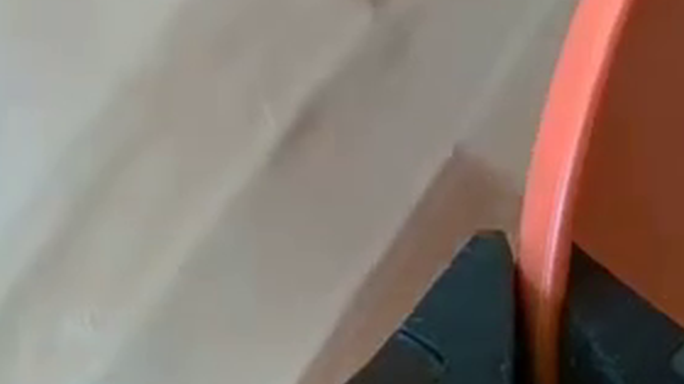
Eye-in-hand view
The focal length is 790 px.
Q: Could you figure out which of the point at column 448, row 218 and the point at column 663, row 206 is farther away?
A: the point at column 448, row 218
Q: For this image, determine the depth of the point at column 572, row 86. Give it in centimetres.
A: 8.5 centimeters
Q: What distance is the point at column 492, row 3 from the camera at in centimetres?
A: 24.9 centimeters
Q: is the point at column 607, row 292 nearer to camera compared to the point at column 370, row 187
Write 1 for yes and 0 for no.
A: 1
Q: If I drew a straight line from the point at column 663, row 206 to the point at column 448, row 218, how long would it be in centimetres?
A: 12.2 centimeters
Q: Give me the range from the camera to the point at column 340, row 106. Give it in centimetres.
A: 23.4 centimeters
